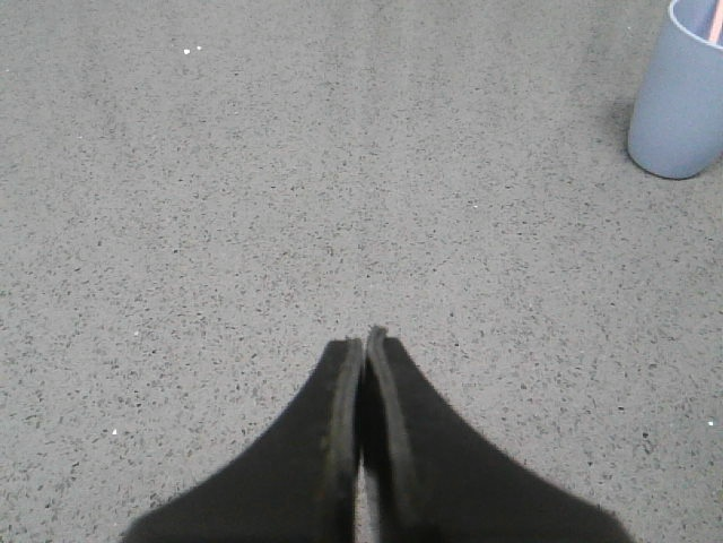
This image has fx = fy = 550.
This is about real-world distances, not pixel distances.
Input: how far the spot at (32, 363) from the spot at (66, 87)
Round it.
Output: Around 26 cm.
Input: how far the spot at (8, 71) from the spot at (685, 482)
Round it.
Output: Around 56 cm.
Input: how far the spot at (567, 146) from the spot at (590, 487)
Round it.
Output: Around 25 cm.
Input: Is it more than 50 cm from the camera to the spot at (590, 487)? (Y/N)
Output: N.
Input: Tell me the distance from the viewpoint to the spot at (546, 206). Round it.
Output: Around 38 cm.
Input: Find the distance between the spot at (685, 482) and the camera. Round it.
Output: Around 26 cm.
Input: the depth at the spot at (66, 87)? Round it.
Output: Around 46 cm.
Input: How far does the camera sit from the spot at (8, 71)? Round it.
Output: Around 47 cm.
